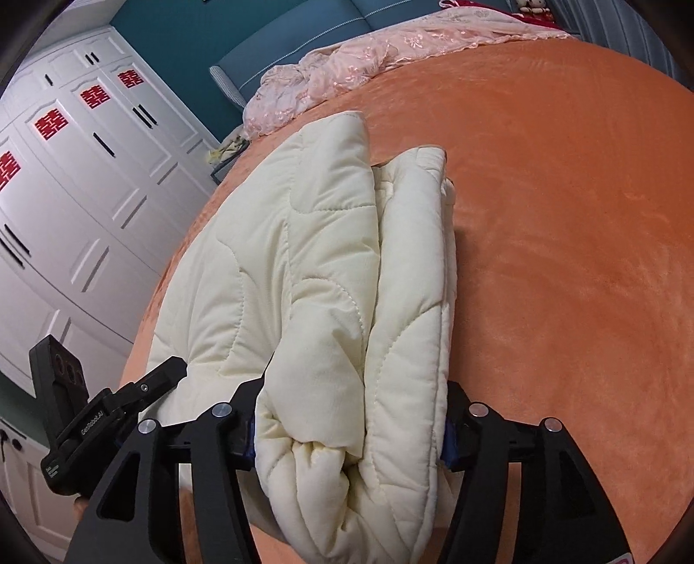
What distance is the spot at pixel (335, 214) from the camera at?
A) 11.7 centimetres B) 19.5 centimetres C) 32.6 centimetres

A

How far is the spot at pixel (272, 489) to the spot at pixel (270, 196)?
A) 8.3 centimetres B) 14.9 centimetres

B

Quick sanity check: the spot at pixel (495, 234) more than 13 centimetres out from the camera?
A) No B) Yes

B

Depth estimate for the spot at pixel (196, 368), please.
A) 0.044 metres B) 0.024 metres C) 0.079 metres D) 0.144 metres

D

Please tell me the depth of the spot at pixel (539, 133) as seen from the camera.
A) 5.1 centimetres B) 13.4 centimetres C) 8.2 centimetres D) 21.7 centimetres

D

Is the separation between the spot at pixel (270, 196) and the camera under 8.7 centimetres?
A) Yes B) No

B

